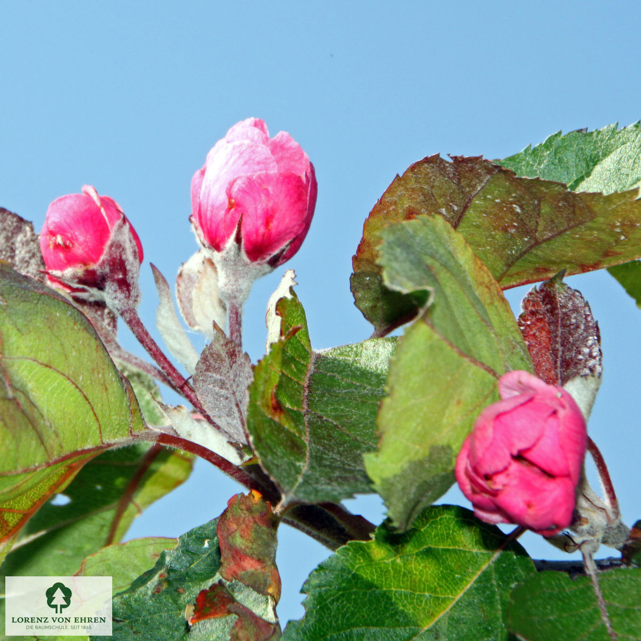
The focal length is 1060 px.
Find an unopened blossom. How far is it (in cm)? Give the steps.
Pixel: (524, 455)
Edges: (515, 522), (536, 377)
Span in the image = sqrt((536 - 515)^2 + (522 - 377)^2) = 147 px
True span ≈ 2.0 cm
Depth = focal length * true span / span in the image = 1060 * 2.0 / 147 = 14.4 cm
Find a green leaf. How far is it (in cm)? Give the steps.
Pixel: (437, 362)
Edges: (406, 526), (455, 231)
Span in the image = sqrt((455 - 406)^2 + (526 - 231)^2) = 299 px
True span ≈ 4.1 cm
Depth = focal length * true span / span in the image = 1060 * 4.1 / 299 = 14.5 cm
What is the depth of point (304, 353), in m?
0.18
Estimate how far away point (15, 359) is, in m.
0.17
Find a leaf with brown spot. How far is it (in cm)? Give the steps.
Pixel: (316, 411)
Edges: (292, 290), (314, 502)
Span in the image = sqrt((314 - 292)^2 + (502 - 290)^2) = 213 px
True span ≈ 3.4 cm
Depth = focal length * true span / span in the image = 1060 * 3.4 / 213 = 16.9 cm
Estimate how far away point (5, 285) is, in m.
0.17
